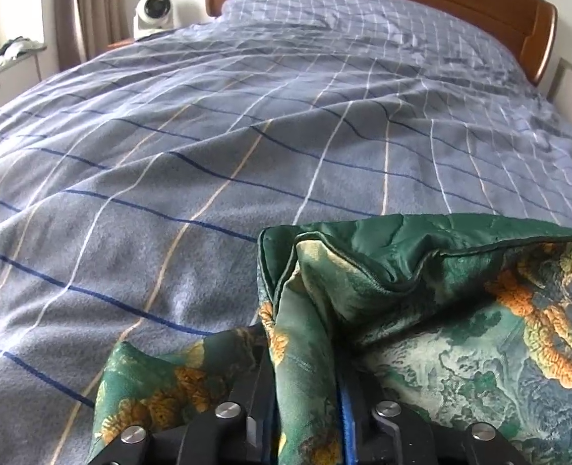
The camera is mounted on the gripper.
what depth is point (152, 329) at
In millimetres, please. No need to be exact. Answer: 113
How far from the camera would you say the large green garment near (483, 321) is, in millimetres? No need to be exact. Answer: 109
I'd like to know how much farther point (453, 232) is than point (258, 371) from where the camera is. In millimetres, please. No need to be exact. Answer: 24
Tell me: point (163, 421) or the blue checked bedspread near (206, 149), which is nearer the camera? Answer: point (163, 421)
